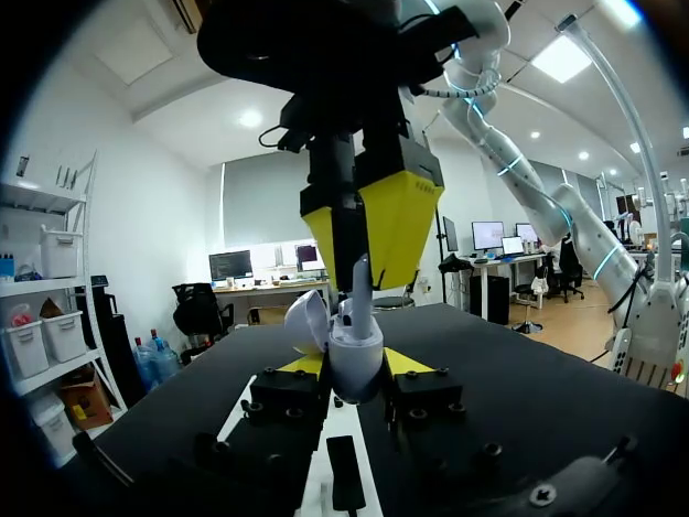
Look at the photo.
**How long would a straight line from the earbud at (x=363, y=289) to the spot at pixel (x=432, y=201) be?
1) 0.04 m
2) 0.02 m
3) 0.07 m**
1)

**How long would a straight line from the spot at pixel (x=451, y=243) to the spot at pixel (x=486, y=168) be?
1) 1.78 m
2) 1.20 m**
1)

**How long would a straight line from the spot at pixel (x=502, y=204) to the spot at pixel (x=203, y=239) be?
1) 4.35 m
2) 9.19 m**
1)

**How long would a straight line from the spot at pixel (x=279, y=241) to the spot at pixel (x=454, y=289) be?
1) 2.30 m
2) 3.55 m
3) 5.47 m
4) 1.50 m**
1)

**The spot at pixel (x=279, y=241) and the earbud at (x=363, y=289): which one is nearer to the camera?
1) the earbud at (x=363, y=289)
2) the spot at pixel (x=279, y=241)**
1)

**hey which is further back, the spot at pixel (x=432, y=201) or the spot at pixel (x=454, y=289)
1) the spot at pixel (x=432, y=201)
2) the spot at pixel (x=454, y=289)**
2)

